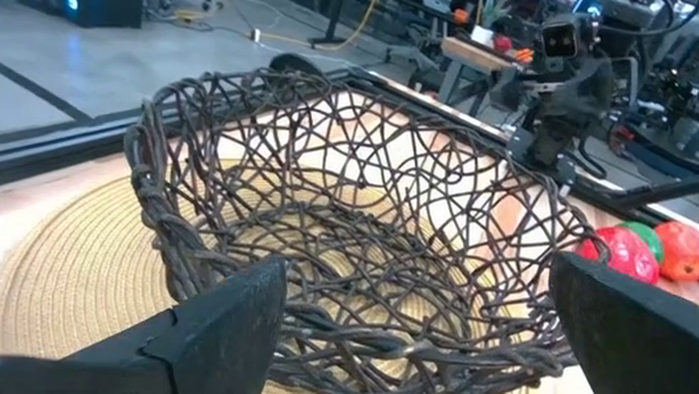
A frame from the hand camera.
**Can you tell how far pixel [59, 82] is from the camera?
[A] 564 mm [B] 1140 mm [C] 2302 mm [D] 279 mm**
[C] 2302 mm

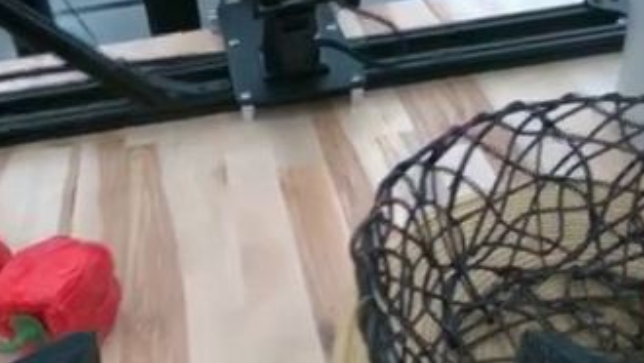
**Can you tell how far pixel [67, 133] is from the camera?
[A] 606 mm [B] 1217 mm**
[A] 606 mm

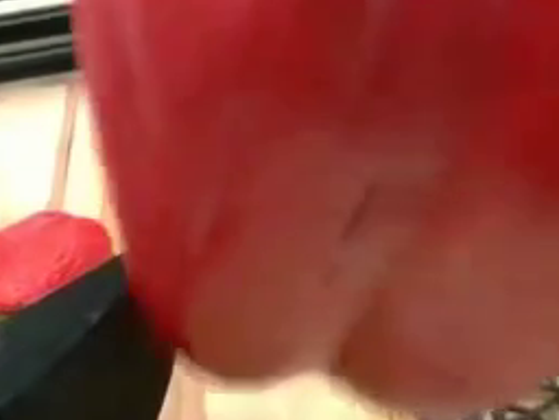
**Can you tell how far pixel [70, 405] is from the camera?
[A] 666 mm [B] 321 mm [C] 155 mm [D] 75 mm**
[D] 75 mm

